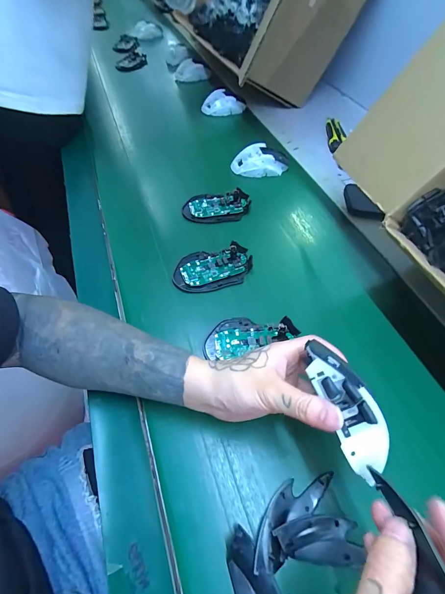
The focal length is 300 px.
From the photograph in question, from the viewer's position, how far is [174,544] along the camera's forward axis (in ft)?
0.874

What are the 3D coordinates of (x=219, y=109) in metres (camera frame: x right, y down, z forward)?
(-0.008, -0.459, 0.728)

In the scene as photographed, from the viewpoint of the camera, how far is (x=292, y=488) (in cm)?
28.3

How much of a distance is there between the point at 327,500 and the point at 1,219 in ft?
2.055

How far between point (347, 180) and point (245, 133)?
370 millimetres

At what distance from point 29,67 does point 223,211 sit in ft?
1.164

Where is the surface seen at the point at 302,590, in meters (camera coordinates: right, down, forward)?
(0.065, 0.238, 0.241)

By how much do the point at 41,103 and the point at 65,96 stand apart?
0.052 metres

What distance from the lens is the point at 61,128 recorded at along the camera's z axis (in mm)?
572

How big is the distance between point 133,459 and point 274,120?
83.3 centimetres

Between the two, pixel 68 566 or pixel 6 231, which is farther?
pixel 6 231

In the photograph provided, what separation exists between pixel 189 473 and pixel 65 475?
215 mm

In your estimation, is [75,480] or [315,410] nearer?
[315,410]

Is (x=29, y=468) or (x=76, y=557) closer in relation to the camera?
(x=76, y=557)

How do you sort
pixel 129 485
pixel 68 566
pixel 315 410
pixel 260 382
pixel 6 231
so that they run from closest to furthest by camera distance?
pixel 315 410, pixel 260 382, pixel 129 485, pixel 68 566, pixel 6 231

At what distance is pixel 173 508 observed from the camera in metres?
0.280

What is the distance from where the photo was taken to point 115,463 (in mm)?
296

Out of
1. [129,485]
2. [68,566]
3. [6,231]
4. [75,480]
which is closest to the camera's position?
[129,485]

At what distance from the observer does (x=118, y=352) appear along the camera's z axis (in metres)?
0.290

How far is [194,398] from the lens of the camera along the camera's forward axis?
0.892 ft

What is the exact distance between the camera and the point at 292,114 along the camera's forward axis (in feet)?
2.605

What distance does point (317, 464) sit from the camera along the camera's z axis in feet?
0.962

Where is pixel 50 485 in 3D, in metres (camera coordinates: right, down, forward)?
(-0.225, 0.247, 0.389)
